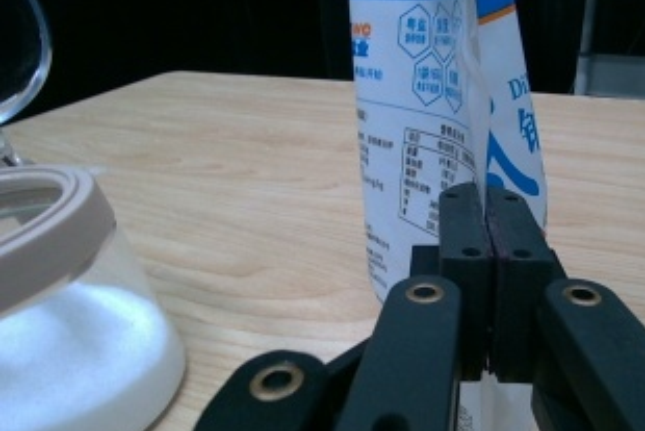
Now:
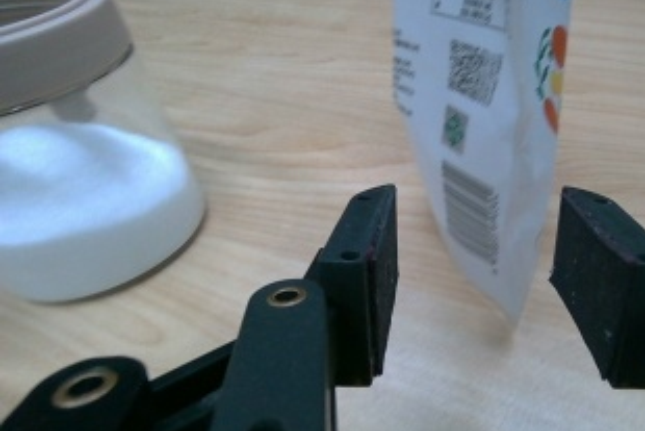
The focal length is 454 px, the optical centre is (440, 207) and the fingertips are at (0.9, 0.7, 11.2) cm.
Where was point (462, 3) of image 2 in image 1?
[428, 216]
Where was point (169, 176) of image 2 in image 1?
[146, 347]
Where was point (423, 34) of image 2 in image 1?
[392, 234]
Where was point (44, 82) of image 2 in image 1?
[32, 283]
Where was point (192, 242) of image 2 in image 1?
[164, 417]
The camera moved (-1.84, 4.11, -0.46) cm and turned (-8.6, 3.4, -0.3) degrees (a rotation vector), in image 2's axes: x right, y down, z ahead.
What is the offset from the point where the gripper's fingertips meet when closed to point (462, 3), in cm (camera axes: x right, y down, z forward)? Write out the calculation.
Same point in image 1: (428, 216)
Lens distortion: small
Corrected for the turn = (428, 216) rotated by (8.6, -3.4, 0.3) degrees = (401, 147)
Shift in y = 147 - 3 = 144 px
Pixels from centre = 147 - 207 = -60 px
Depth = (focal length × move down - pixels from centre × move ahead) / shift = (454 × 4.11 - (-60) × (-0.46)) / 144 = (1865.94 - 27.6) / 144 = 1838.34 / 144 = 12.8 cm
Right of the camera = (x - centre x) × depth / focal length = (462 - 440) × 12.8 / 454 = 0.6 cm
Down from the camera = (y - centre y) × depth / focal length = (3 - 207) × 12.8 / 454 = -5.8 cm
From the fingertips = (right, down, depth) - fingertips = (0.6, -5.8, 12.8) - (0.9, 0.7, 11.2) = (-0.3, -6.5, 1.6) cm
If I closed now, would that point be between the fingertips? no
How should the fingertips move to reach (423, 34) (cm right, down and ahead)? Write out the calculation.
Same point in image 1: (392, 234)
Lens distortion: small
Corrected for the turn = (392, 234) rotated by (8.6, -3.4, 0.3) degrees = (364, 165)
Shift in y = 165 - 34 = 131 px
Pixels from centre = 165 - 207 = -42 px
Depth = (focal length × move down - pixels from centre × move ahead) / shift = (454 × 4.11 - (-42) × (-0.46)) / 131 = (1865.94 - 19.32) / 131 = 1846.62 / 131 = 14.1 cm
Right of the camera = (x - centre x) × depth / focal length = (423 - 440) × 14.1 / 454 = -0.5 cm
Down from the camera = (y - centre y) × depth / focal length = (34 - 207) × 14.1 / 454 = -5.4 cm
From the fingertips = (right, down, depth) - fingertips = (-0.5, -5.4, 14.1) - (0.9, 0.7, 11.2) = (-1.4, -6.1, 2.9) cm
If I closed now, would that point be between the fingertips? no
